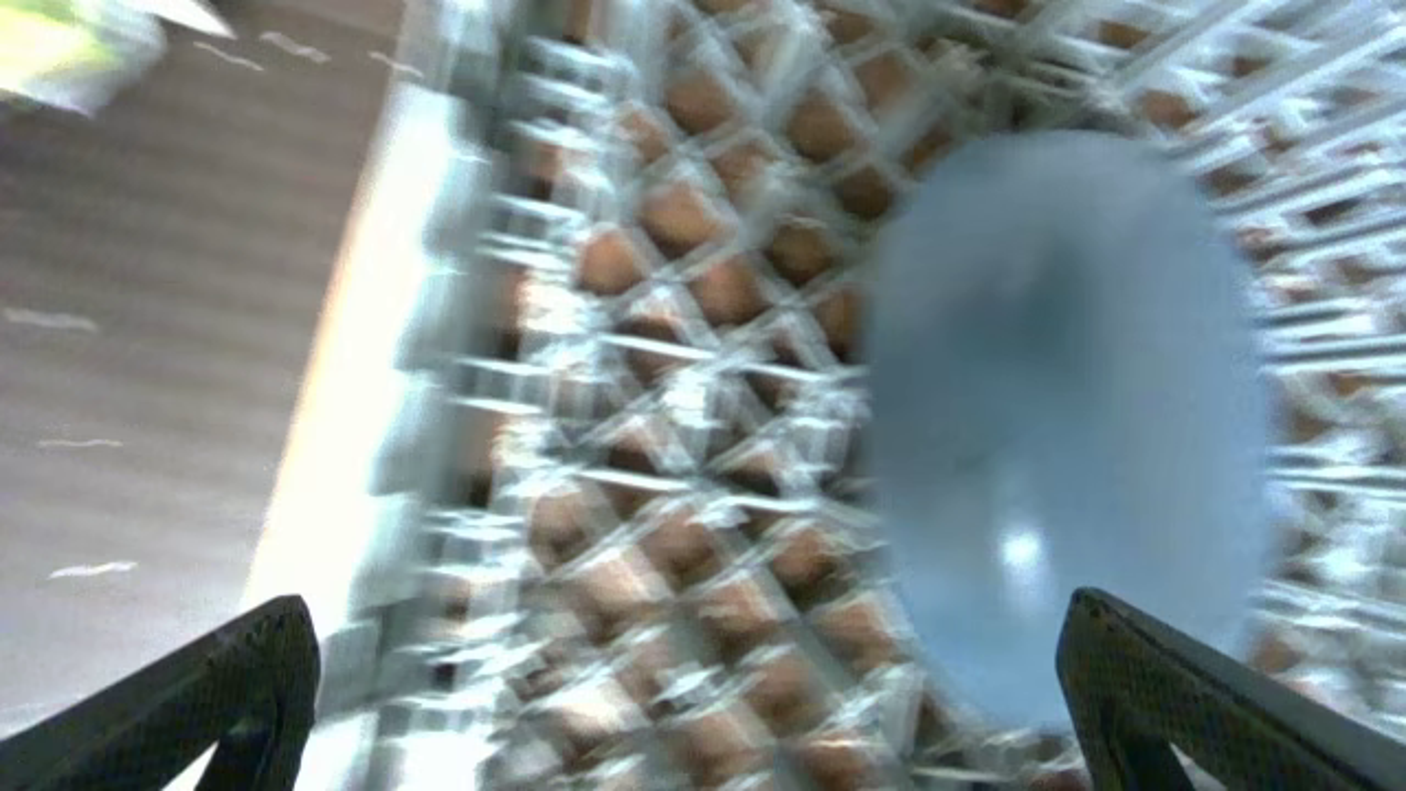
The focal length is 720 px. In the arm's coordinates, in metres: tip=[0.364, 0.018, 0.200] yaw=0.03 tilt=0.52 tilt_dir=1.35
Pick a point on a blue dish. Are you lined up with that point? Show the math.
Blue dish: pixel (1066, 418)
Going straight down, the gripper lands at: (628, 511)
Error right in the image ≈ 0.103 m
Error up in the image ≈ 0.035 m
Image right, in the arm's axes = (cos(yaw), sin(yaw)) = (cos(0.03), sin(0.03)) = (1.000, 0.030)
Image up, in the arm's axes = (-sin(yaw), cos(yaw)) = (-0.030, 1.000)
Move = error right * image right + error up * image up = 0.103 * (1.000, 0.030) + 0.035 * (-0.030, 1.000) = (0.102, 0.038) m
New position = tip + move = (0.364, 0.018) + (0.102, 0.038) = (0.466, 0.056) m
Length of the move = sqrt(0.102^2 + 0.038^2) = 0.109 m
Lined up (within 0.02 m)? 0.109 >= 0.02, so no
